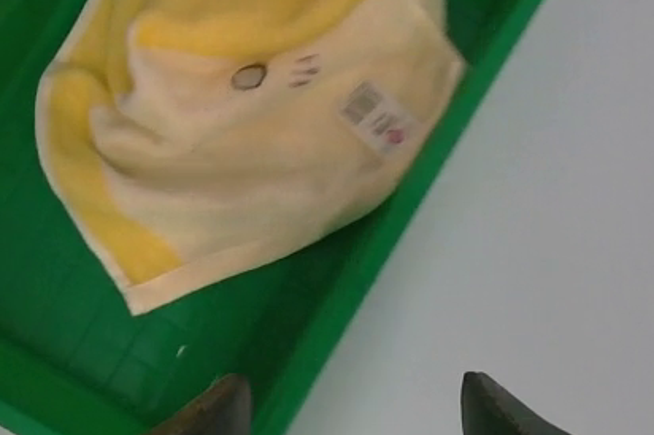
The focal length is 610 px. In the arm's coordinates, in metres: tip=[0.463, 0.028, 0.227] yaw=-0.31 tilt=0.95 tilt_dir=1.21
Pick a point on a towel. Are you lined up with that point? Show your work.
Towel: pixel (237, 103)
Where the gripper would land if lowered straight down: (333, 364)
Gap right in the picture ≈ -0.047 m
Gap up in the picture ≈ 0.131 m
Picture right, in the arm's axes = (cos(yaw), sin(yaw)) = (cos(-0.31), sin(-0.31)) = (0.952, -0.305)
Picture up, in the arm's axes = (-sin(yaw), cos(yaw)) = (0.305, 0.952)
Move = gap right · picture right + gap up · picture up = -0.047 · (0.952, -0.305) + 0.131 · (0.305, 0.952) = (-0.005, 0.139) m
Goal = tip + move = (0.463, 0.028) + (-0.005, 0.139) = (0.458, 0.167) m
Length of the move = √((-0.005)² + 0.139²) = 0.139 m
Lined up (within 0.02 m)? 0.139 ≥ 0.02, so no
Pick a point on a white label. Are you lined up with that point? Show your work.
White label: pixel (378, 119)
Where the gripper would land if lowered straight down: (333, 364)
Gap right in the picture ≈ 0.025 m
Gap up in the picture ≈ 0.134 m
Picture right, in the arm's axes = (cos(yaw), sin(yaw)) = (cos(-0.31), sin(-0.31)) = (0.952, -0.305)
Picture up, in the arm's axes = (-sin(yaw), cos(yaw)) = (0.305, 0.952)
Move = gap right · picture right + gap up · picture up = 0.025 · (0.952, -0.305) + 0.134 · (0.305, 0.952) = (0.065, 0.120) m
Goal = tip + move = (0.463, 0.028) + (0.065, 0.120) = (0.528, 0.148) m
Length of the move = √(0.065² + 0.120²) = 0.136 m
Lined up (within 0.02 m)? 0.136 ≥ 0.02, so no
